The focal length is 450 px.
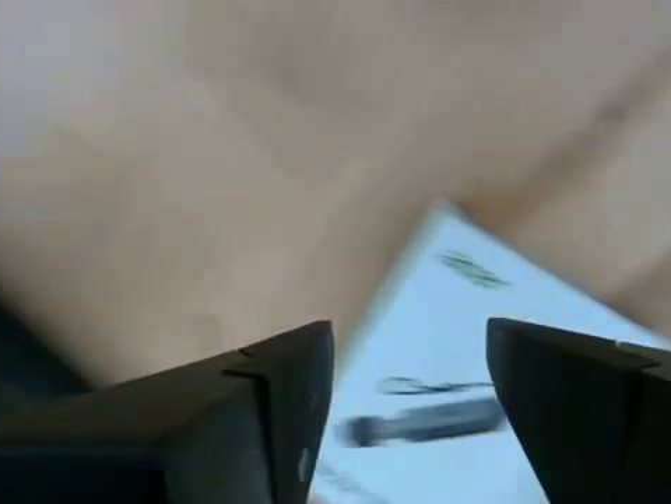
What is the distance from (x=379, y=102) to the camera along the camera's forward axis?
6.17 inches

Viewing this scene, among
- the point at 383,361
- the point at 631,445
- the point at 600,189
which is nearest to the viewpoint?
the point at 631,445

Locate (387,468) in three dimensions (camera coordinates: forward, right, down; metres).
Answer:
(0.179, 0.021, 0.087)

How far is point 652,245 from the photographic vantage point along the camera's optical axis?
0.144 m

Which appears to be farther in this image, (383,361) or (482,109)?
(383,361)

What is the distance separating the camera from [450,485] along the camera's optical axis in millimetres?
171

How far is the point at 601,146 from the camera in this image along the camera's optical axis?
5.56 inches

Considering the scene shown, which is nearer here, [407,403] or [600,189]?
[600,189]

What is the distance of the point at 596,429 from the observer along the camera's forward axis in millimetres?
65

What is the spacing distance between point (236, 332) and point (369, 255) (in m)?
0.067

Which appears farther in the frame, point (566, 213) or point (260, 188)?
point (260, 188)

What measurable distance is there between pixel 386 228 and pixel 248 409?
0.384ft

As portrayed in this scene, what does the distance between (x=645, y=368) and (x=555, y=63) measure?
0.377 ft

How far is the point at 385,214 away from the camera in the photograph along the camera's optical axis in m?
0.165

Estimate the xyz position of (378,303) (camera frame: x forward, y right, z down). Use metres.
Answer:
(0.173, 0.017, 0.020)

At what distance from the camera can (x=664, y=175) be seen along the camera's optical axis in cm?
13.8

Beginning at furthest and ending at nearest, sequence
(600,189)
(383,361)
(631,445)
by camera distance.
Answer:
(383,361), (600,189), (631,445)

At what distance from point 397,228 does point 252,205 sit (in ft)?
0.188

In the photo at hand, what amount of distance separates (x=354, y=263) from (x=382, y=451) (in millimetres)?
76

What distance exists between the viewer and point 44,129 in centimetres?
19.6

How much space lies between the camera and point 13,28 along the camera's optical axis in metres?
0.187

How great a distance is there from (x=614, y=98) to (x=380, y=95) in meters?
0.075

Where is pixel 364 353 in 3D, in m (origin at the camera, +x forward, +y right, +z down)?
(0.171, 0.011, 0.038)
